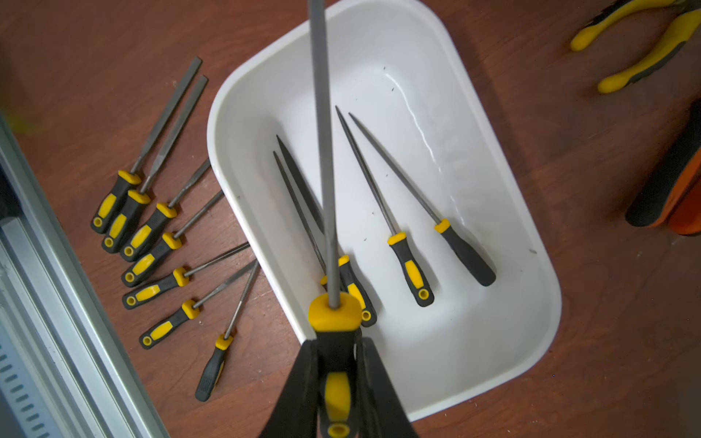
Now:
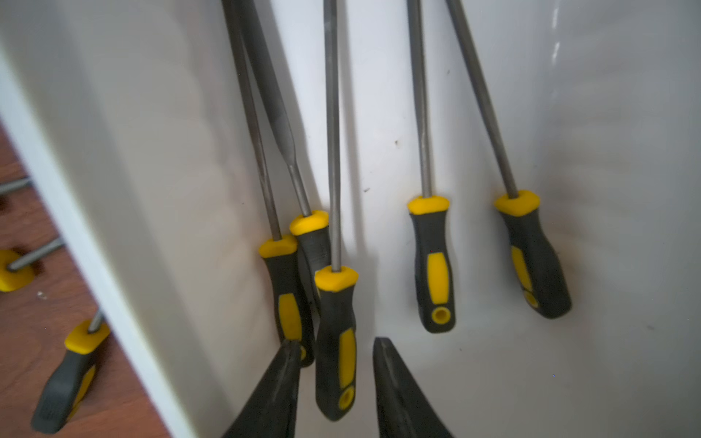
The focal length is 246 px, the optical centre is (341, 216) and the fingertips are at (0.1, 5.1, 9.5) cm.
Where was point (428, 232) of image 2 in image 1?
[402, 252]
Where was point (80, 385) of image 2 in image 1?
[219, 370]
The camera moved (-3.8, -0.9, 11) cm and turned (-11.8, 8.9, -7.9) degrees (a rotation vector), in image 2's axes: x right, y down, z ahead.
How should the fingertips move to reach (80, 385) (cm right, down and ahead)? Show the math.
In image 1: (219, 370)
Lens distortion: small, but non-square pixels can throw off triangulation
Depth by eye ≈ 11.9 cm
Right of the camera ≈ -12.6 cm
Down from the camera ≈ 7.7 cm
From the fingertips = (right, down, depth) - fingertips = (-12.6, 7.7, 11.9) - (0.1, 5.1, 9.5) = (-12.7, 2.6, 2.4) cm
Between the fingers? no
